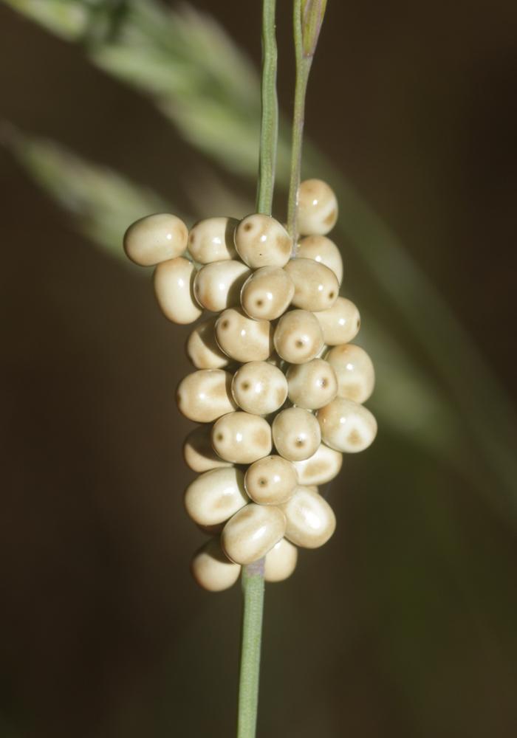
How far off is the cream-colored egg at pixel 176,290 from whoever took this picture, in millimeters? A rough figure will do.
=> 37
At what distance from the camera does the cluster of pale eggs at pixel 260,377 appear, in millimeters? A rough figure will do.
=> 36
